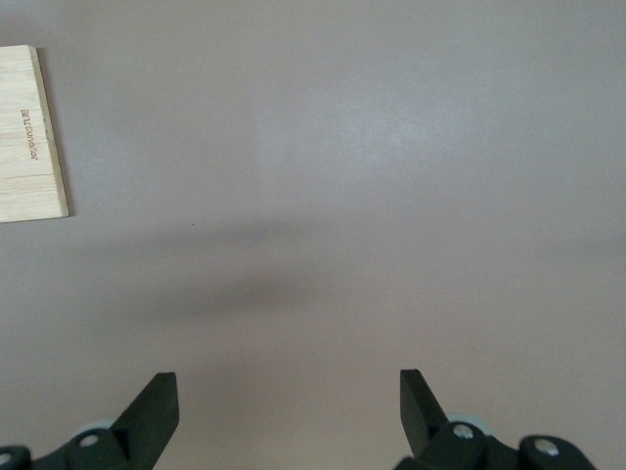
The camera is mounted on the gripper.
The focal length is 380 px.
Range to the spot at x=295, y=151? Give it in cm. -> roughly 54.6 centimetres
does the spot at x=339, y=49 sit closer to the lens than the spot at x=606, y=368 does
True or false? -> true
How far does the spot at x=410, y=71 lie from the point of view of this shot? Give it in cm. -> roughly 52.3 centimetres
